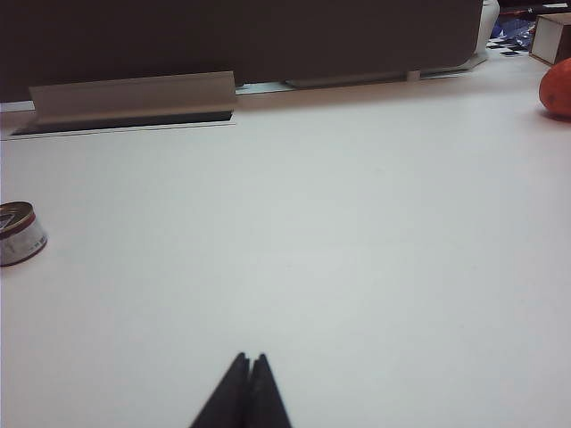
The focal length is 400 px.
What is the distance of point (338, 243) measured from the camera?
1.184 ft

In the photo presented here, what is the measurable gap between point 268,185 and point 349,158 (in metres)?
0.11

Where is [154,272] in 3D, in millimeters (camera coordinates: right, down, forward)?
(-116, 51, 348)

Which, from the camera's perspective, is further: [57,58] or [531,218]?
[57,58]

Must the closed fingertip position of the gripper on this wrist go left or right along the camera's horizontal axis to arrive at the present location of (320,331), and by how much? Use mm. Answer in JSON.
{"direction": "right", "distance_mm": 30}

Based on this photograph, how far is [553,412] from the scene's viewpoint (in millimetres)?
220

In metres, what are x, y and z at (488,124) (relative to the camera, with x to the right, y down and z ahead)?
(0.272, -0.121, 0.560)

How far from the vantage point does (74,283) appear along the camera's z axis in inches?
13.60

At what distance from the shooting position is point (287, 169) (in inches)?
19.37

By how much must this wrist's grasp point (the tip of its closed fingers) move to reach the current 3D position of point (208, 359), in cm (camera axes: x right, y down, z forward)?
(-4.5, 6.0, 17.2)

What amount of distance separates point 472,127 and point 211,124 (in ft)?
1.26

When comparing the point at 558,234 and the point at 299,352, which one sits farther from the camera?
the point at 558,234

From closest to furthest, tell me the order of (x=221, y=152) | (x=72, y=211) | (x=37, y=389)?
(x=37, y=389) < (x=72, y=211) < (x=221, y=152)

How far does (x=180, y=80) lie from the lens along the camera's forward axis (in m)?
0.72

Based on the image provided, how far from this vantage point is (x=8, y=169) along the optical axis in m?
0.56

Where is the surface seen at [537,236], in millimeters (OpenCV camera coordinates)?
(210, 20, 348)

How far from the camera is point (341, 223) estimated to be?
38.7cm

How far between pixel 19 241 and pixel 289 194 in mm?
258

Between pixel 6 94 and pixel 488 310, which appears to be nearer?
pixel 488 310

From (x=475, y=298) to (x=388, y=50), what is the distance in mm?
540

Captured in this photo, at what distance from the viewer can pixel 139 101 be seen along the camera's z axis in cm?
73.9

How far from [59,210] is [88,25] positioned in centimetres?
40.7

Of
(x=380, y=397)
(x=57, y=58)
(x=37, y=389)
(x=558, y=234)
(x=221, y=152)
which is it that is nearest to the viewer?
(x=380, y=397)

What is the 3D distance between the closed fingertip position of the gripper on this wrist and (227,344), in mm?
192

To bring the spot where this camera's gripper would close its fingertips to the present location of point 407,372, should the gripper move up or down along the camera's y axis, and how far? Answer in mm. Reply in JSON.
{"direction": "down", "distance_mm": 60}

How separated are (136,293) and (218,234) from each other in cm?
9.4

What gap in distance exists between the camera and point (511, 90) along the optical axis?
668 mm
